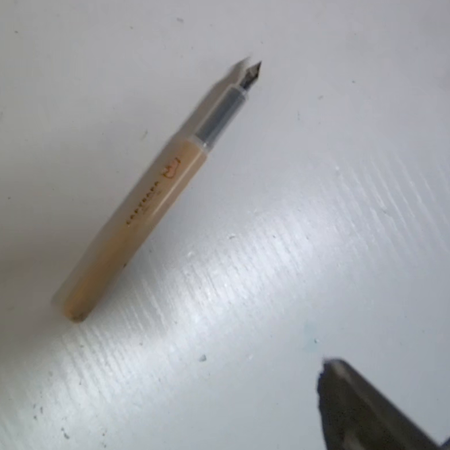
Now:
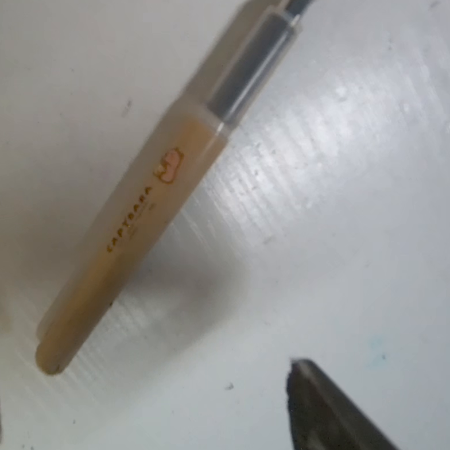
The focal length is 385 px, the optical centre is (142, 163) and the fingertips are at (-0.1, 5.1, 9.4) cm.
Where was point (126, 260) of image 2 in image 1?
[139, 230]
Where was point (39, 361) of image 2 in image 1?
[66, 308]
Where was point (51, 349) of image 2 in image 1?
[78, 297]
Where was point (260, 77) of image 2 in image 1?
[225, 121]
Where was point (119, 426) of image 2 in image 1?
[116, 389]
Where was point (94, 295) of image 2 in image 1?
[115, 256]
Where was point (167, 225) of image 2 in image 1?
[167, 209]
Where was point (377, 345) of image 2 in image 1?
[310, 330]
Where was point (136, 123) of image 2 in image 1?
[149, 145]
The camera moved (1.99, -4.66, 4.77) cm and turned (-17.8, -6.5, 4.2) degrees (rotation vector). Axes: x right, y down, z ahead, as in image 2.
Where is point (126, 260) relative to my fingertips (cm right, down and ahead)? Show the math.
Same point in image 1: (139, 230)
Lens distortion: small
Corrected for the turn = (139, 230) rotated by (17.8, 6.5, -4.2) degrees = (184, 108)
Parallax in y = 108 - 260 = -152 px
Pixels from centre = 108 - 163 = -55 px
Depth = (focal length · move down - pixels from centre · move ahead) / parallax = (385 · (-4.66) - (-55) · 4.77) / (-152) = (-1794.1 - (-262.35)) / (-152) = -1531.75 / (-152) = 10.1 cm
Right of the camera = (x - centre x) · depth / focal length = (126 - 142) · 10.1 / 385 = -0.4 cm
Down from the camera = (y - centre y) · depth / focal length = (260 - 163) · 10.1 / 385 = 2.5 cm
Offset = (right, down, depth) - fingertips = (-0.4, 2.5, 10.1) - (-0.1, 5.1, 9.4) = (-0.3, -2.6, 0.7) cm
Between the fingers? no
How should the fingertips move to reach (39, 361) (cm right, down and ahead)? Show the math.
Same point in image 1: (66, 308)
Lens distortion: small
Corrected for the turn = (66, 308) rotated by (17.8, 6.5, -4.2) degrees = (120, 184)
Parallax in y = 184 - 361 = -177 px
Pixels from centre = 184 - 163 = 21 px
Depth = (focal length · move down - pixels from centre · move ahead) / parallax = (385 · (-4.66) - 21 · 4.77) / (-177) = (-1794.1 - 100.17) / (-177) = -1894.27 / (-177) = 10.7 cm
Right of the camera ≈ -2.9 cm
Down from the camera ≈ 5.2 cm
Offset = (right, down, depth) - fingertips = (-2.9, 5.2, 10.7) - (-0.1, 5.1, 9.4) = (-2.8, 0.1, 1.3) cm
Between the fingers? maybe
